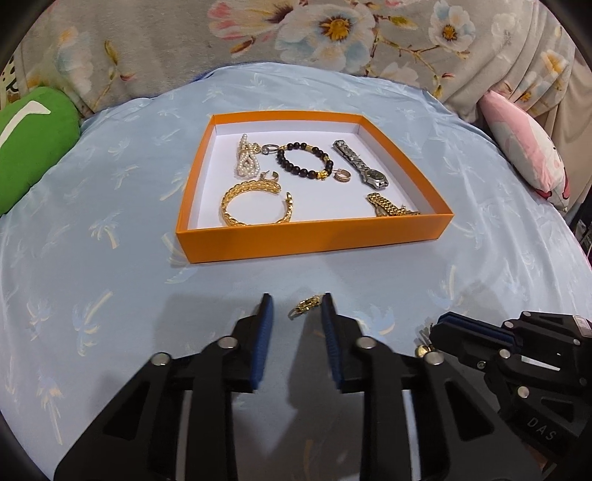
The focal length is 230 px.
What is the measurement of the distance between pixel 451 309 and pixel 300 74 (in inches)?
18.06

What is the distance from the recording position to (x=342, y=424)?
8.6 centimetres

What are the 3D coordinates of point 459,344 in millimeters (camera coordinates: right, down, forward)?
(91, 58, 92)

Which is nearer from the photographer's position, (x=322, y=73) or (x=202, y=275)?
(x=202, y=275)

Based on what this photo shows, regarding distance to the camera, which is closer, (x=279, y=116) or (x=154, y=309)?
(x=154, y=309)

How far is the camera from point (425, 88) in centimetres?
45.3

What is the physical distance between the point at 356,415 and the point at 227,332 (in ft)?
0.279

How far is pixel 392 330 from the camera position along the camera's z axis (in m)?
0.123

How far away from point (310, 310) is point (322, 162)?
0.168 metres

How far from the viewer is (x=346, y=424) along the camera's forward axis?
0.284ft

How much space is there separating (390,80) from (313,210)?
1.720 ft

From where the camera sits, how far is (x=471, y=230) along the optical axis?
19.3 cm

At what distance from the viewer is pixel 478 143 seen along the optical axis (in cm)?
41.2

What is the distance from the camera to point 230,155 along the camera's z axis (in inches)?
9.20

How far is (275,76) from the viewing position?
355 mm

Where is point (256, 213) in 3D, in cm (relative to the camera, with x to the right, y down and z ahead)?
(-3.2, -2.1, 17.9)

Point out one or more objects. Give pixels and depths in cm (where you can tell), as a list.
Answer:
- pink cushion (525, 152)
- orange tray (315, 237): 14.4 cm
- small gold earring (305, 306): 12.9 cm
- green cushion (30, 148)

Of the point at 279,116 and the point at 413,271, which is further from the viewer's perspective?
the point at 279,116
